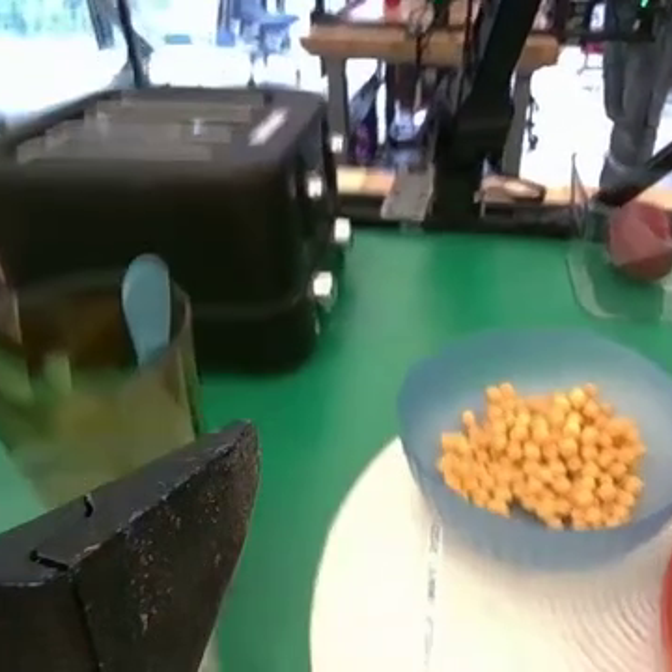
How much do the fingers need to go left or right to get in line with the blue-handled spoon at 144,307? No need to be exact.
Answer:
It's 11 cm left.
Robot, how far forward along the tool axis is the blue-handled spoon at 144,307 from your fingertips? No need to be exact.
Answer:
About 11 cm.
